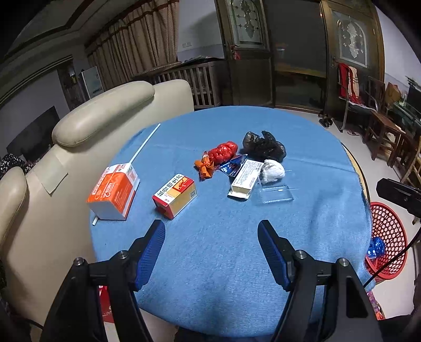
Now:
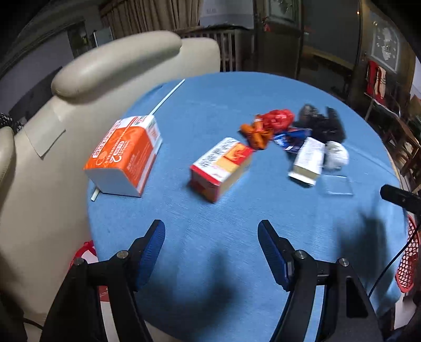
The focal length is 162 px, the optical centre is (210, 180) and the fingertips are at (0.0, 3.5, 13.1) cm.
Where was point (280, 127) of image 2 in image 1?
[224, 158]
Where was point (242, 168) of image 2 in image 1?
[188, 194]
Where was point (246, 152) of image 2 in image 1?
[187, 183]
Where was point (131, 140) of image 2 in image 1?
[116, 182]
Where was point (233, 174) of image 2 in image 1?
[178, 198]
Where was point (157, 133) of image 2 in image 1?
[134, 175]
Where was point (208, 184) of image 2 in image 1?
[164, 207]
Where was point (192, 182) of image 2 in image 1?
[157, 207]
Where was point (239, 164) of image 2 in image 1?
[181, 191]
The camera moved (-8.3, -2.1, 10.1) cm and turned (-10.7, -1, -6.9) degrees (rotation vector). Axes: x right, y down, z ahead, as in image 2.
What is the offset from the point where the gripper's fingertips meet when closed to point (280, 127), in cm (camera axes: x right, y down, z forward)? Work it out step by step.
Match in image 1: (224, 158)
Lens distortion: too large to triangulate
Depth ~ 27.8 cm
Right of the camera ~ 13.6 cm
Down from the camera ~ -10.1 cm
From the fingertips = (right, down, depth) - fingertips = (13.6, -10.1, 27.8) - (0.0, 3.5, 13.1) = (13.6, -13.6, 14.7) cm
Would the fingertips close on that exact spot? no
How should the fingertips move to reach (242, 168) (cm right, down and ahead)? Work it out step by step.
Match in image 1: (188, 194)
Lens distortion: small
Corrected for the turn = (188, 194) rotated by (10.7, 1, 6.9) degrees = (191, 161)
Disparity in x = 191 - 242 = -51 px
Pixels from centre = 191 - 210 = -19 px
Depth = (focal length * move right - pixels from centre * move ahead) / disparity = (162 * (-8.3) - (-19) * 10.1) / (-51) = (-1344.6 - (-191.9)) / (-51) = -1152.7 / (-51) = 22.6 cm
Right of the camera = (x - centre x) * depth / focal length = (242 - 210) * 22.6 / 162 = 4.5 cm
Down from the camera = (y - centre y) * depth / focal length = (168 - 180) * 22.6 / 162 = -1.7 cm
From the fingertips = (right, down, depth) - fingertips = (4.5, -1.7, 22.6) - (0.0, 3.5, 13.1) = (4.5, -5.2, 9.5) cm
Would the fingertips close on that exact spot? no
